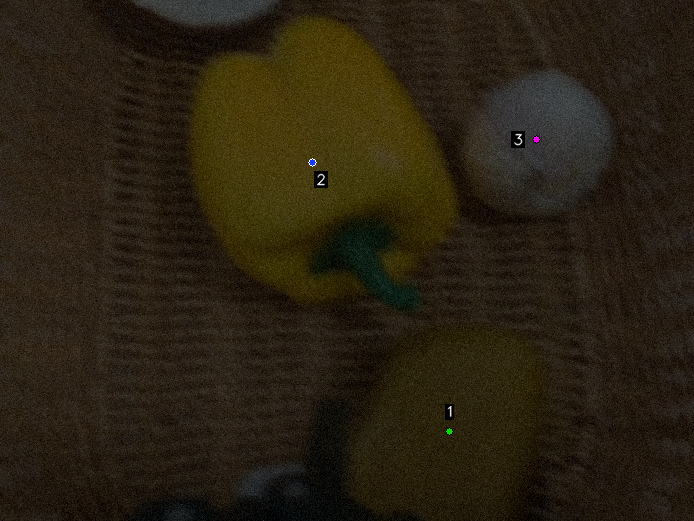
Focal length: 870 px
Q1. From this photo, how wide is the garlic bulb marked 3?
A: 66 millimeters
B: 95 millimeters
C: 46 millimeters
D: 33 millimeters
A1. C

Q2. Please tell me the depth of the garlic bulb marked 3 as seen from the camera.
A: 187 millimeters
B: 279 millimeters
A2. B

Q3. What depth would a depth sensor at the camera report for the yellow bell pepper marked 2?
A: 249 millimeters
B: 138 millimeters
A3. A

